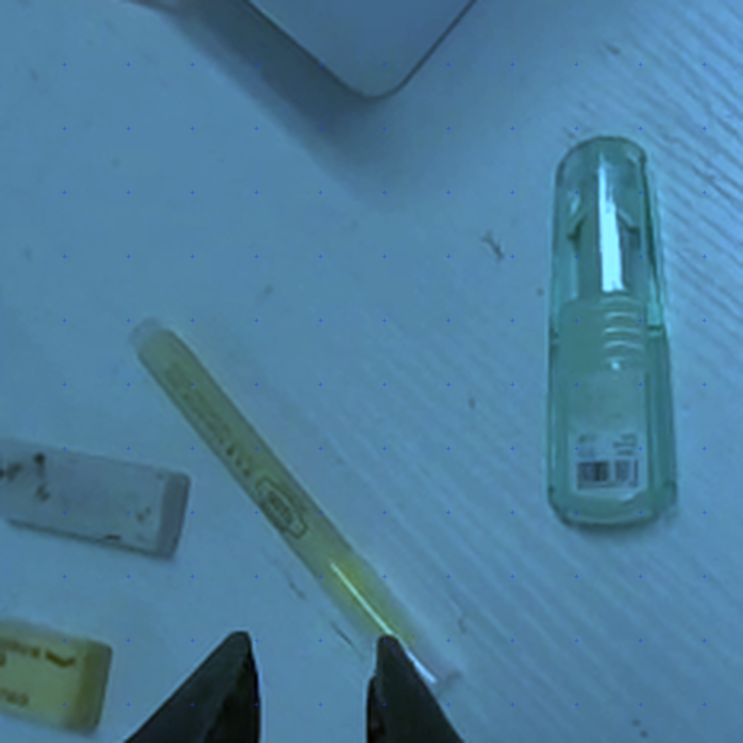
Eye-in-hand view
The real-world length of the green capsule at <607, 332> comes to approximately 0.09 m.
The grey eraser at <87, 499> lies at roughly 0.32 m from the camera.
